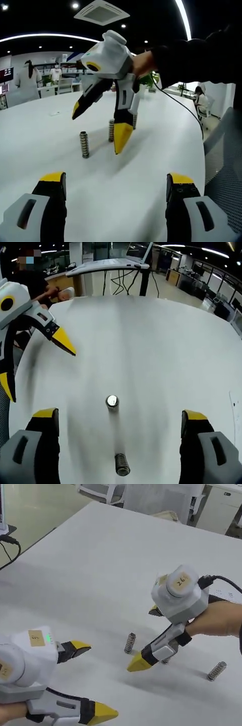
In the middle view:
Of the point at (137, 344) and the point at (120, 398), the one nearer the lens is the point at (120, 398).
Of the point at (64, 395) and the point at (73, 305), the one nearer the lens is the point at (64, 395).
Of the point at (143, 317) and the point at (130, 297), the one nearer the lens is the point at (143, 317).
